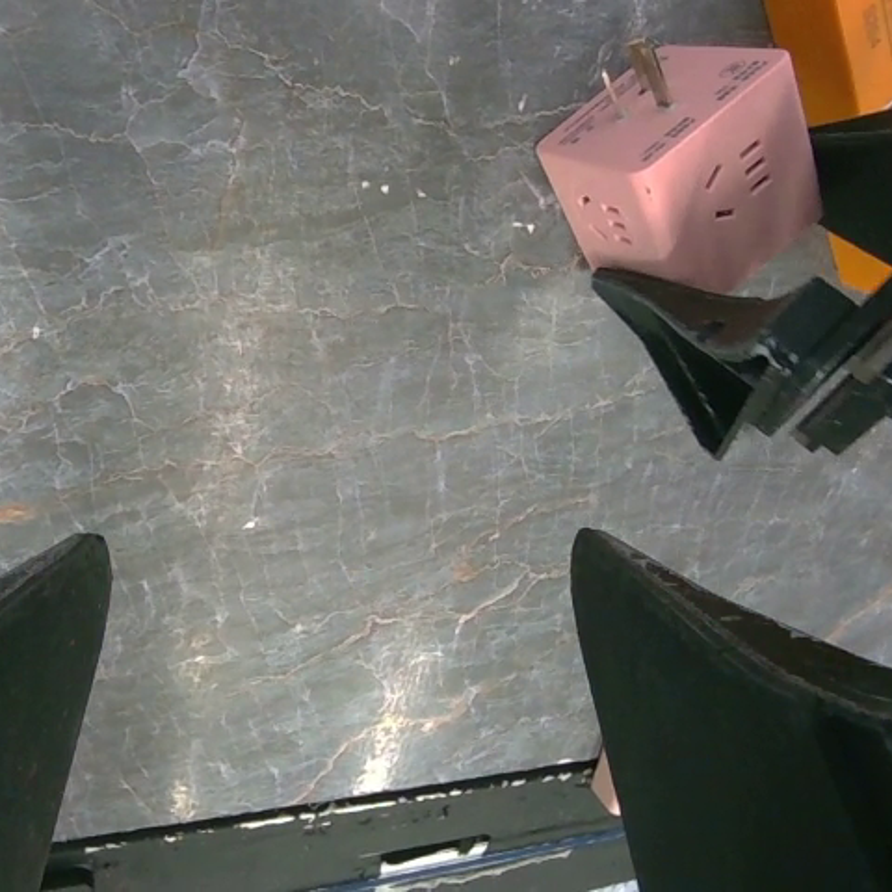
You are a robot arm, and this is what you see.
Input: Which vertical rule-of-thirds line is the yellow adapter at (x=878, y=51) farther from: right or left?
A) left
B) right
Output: A
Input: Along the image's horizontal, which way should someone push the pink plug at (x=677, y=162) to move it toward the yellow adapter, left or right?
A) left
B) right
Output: B
